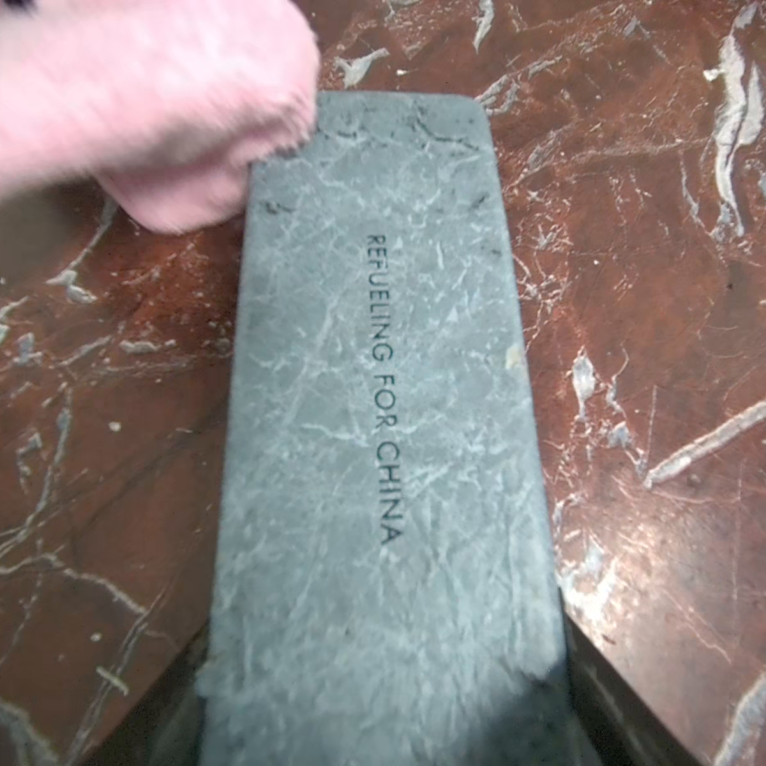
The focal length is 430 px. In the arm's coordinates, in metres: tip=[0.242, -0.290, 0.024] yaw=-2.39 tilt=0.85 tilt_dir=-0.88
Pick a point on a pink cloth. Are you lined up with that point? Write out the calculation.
Pink cloth: pixel (144, 94)
Where the gripper would land, going straight down: (388, 623)
Error right in the image: about -0.053 m
Error up in the image: about 0.096 m
Image right, in the arm's axes = (cos(yaw), sin(yaw)) = (cos(-2.39), sin(-2.39)) = (-0.731, -0.683)
Image up, in the arm's axes = (-sin(yaw), cos(yaw)) = (0.683, -0.731)
Move = error right * image right + error up * image up = -0.053 * (-0.731, -0.683) + 0.096 * (0.683, -0.731) = (0.104, -0.034) m
New position = tip + move = (0.242, -0.290) + (0.104, -0.034) = (0.346, -0.324) m
Distance to move = sqrt(0.104^2 + (-0.034)^2) = 0.109 m
Lined up (within 0.02 m)? 0.109 >= 0.02, so no
